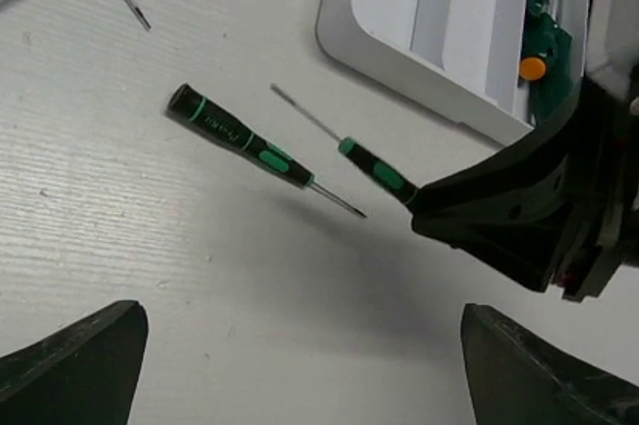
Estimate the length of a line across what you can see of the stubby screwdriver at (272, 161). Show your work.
Real span ≈ 12.3 cm
Edge pixels: (173, 95), (336, 204)
Span in the image = √((336 - 173)² + (204 - 95)²) = 196 px
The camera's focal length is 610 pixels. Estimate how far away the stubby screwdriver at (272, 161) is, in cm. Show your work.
Depth = focal length · real span / span in the image = 610 · 12.3 / 196 = 38.3 cm
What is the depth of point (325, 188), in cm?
39.7
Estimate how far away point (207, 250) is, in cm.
34.8
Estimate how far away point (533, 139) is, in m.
0.29
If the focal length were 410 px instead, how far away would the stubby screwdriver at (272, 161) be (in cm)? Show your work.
Depth = focal length · real span / span in the image = 410 · 12.3 / 196 = 25.7 cm
